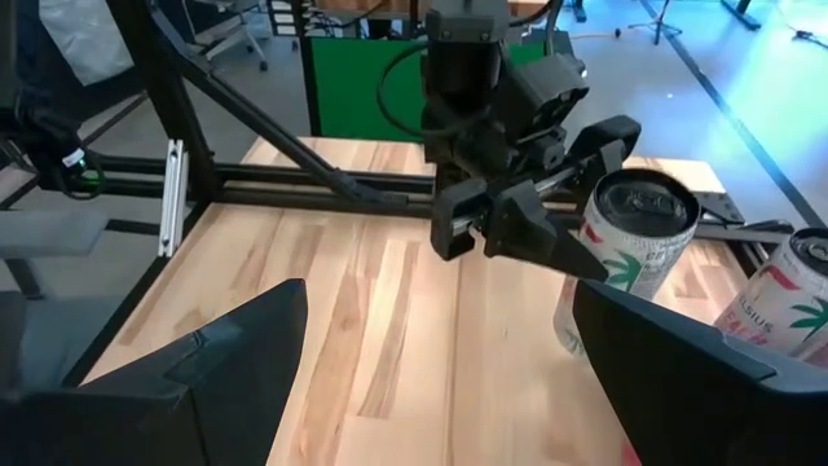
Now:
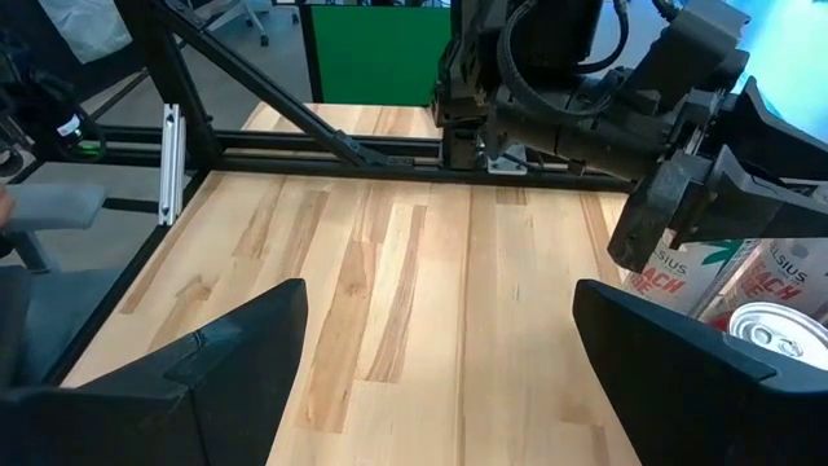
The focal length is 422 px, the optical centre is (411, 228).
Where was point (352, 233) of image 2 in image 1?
[347, 268]
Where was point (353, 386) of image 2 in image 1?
[345, 421]
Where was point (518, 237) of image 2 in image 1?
[507, 274]
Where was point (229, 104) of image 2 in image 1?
[227, 127]
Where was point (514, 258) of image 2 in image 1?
[503, 295]
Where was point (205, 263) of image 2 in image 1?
[203, 295]
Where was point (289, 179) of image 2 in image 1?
[287, 212]
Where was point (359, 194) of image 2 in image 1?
[354, 229]
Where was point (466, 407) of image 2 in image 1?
[454, 444]
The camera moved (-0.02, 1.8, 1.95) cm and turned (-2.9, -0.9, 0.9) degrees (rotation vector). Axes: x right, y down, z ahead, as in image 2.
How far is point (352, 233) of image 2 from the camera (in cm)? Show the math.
Match in image 1: (347, 268)
Lens distortion: small
Corrected for the turn = (347, 268) rotated by (2.9, 0.9, -0.9) degrees = (354, 247)
Disparity in y = 247 - 233 = 14 px
Pixels from centre = 247 - 228 = 19 px
Depth = (focal length × move down - pixels from centre × move ahead) / disparity = (422 × 1.8 - 19 × 1.95) / 14 = (759.6 - 37.05) / 14 = 722.55 / 14 = 51.6 cm
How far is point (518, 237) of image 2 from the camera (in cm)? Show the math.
Match in image 1: (507, 274)
Lens distortion: small
Corrected for the turn = (507, 274) rotated by (2.9, 0.9, -0.9) degrees = (514, 251)
Disparity in y = 251 - 237 = 14 px
Pixels from centre = 251 - 228 = 23 px
Depth = (focal length × move down - pixels from centre × move ahead) / disparity = (422 × 1.8 - 23 × 1.95) / 14 = (759.6 - 44.85) / 14 = 714.75 / 14 = 51.1 cm
